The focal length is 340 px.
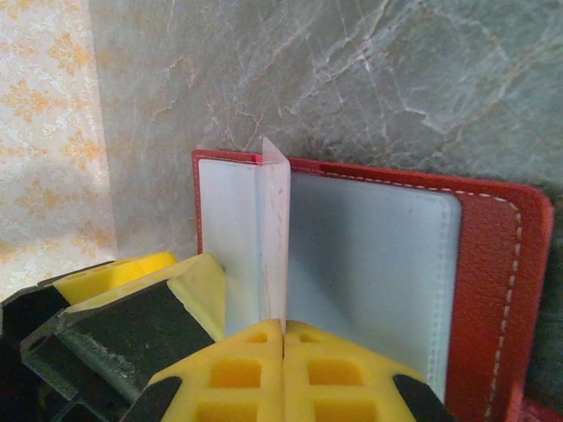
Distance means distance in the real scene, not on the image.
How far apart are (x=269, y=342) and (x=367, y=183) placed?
46 millimetres

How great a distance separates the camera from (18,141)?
1.615ft

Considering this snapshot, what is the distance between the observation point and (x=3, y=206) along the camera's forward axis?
488 millimetres

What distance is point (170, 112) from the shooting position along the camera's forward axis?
0.233 m

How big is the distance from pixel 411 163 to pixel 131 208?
0.382 m

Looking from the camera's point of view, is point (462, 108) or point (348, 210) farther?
point (348, 210)

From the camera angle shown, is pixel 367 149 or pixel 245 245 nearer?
pixel 367 149

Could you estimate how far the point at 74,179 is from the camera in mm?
534

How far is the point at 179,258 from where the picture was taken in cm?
25.6

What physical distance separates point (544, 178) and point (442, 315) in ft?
0.110

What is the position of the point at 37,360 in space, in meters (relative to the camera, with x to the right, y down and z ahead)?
(-0.075, 0.046, 0.104)

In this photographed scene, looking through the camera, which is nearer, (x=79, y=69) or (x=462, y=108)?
(x=462, y=108)

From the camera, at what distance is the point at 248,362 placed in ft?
0.232

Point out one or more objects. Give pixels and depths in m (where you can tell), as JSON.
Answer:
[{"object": "thin pinkish-white credit card", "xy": [274, 229]}, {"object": "patterned wall", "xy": [48, 132], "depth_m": 0.511}]

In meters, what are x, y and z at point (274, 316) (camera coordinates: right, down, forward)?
(-0.003, 0.031, 0.099)

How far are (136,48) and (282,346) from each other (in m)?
0.300

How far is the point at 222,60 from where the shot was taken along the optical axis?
0.520ft

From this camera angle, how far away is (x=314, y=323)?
11.4cm
